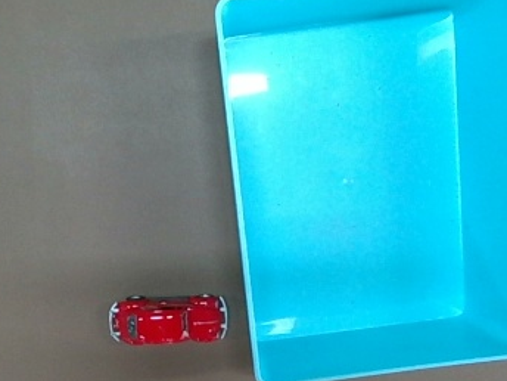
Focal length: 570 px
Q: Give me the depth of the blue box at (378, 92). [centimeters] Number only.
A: 53.7
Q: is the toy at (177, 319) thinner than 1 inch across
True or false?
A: false
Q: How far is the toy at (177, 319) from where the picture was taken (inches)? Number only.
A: 21.2
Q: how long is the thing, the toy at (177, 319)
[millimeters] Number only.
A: 113
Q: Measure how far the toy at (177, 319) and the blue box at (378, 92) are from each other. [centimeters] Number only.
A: 28.6
